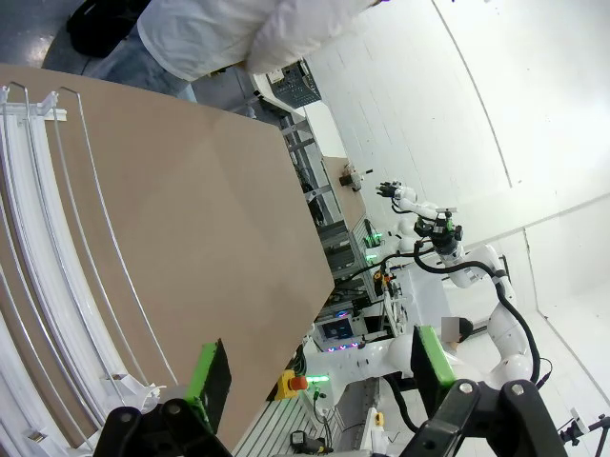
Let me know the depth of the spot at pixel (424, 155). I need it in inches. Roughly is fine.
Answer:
~150 in
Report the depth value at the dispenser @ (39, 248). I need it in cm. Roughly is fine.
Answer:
~28 cm
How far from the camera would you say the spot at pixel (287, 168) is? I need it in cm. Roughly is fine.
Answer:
~110 cm
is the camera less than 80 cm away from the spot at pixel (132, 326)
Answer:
yes
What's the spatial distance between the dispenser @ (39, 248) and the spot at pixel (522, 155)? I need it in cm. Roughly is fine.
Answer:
~433 cm
